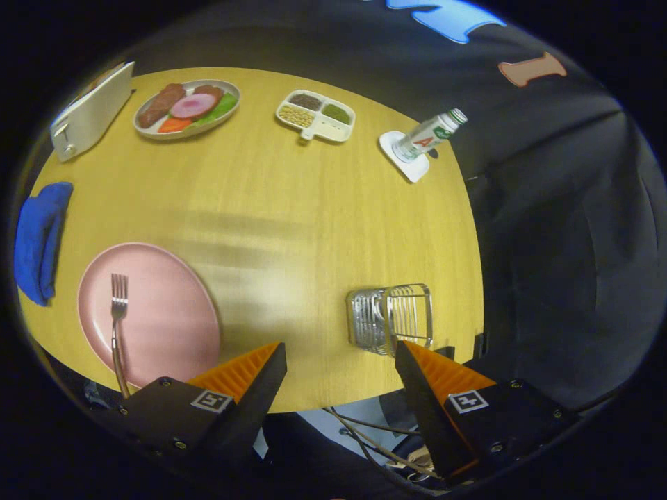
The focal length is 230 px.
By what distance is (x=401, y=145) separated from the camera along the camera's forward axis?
476mm

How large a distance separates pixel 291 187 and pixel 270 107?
24.5 cm

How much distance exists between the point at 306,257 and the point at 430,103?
0.690 m

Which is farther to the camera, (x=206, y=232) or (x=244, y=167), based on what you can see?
(x=244, y=167)

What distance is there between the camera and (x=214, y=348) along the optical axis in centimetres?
22.0

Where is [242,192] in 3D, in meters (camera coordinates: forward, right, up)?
(0.310, -0.136, 0.099)

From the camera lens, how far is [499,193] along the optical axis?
729 mm

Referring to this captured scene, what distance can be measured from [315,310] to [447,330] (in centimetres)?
30.2

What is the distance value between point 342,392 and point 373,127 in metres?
0.663

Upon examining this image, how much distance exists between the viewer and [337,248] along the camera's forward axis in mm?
353

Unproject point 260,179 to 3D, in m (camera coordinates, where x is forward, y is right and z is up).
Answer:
(0.329, -0.115, 0.127)

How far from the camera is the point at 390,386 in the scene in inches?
12.58

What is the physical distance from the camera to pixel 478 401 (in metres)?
0.056

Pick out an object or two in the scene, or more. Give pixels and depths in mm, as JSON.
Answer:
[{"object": "pink plate", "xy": [173, 326], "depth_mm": 209}, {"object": "bottle", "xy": [430, 135], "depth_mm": 408}, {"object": "white coaster", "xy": [412, 171], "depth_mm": 500}]

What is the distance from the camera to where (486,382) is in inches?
2.88

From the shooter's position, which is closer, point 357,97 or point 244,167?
point 244,167

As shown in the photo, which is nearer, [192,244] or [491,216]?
[192,244]

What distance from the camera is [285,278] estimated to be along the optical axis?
301 mm
